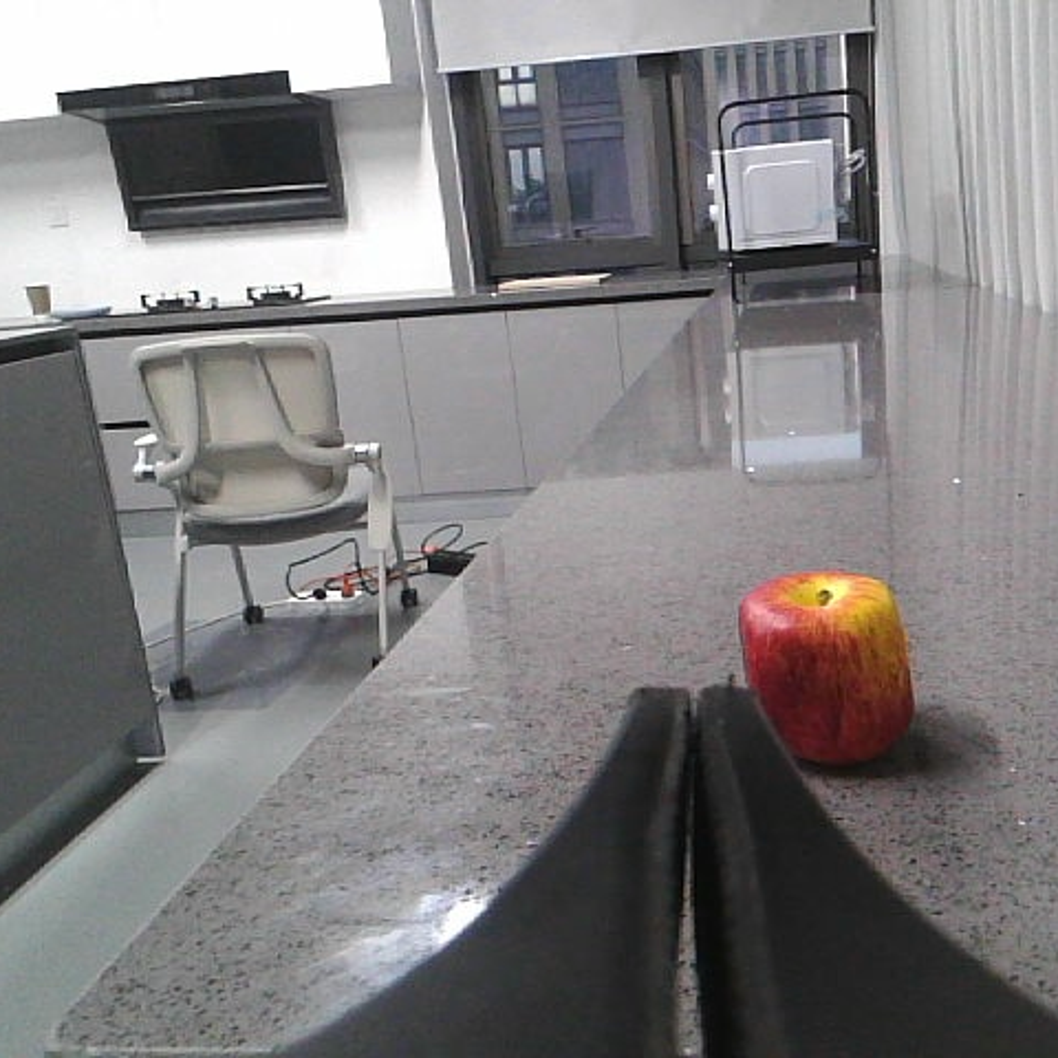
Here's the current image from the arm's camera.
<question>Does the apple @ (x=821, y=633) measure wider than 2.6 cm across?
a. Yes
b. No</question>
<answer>a</answer>
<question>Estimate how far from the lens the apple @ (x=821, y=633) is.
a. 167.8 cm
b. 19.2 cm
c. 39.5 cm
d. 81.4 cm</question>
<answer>c</answer>
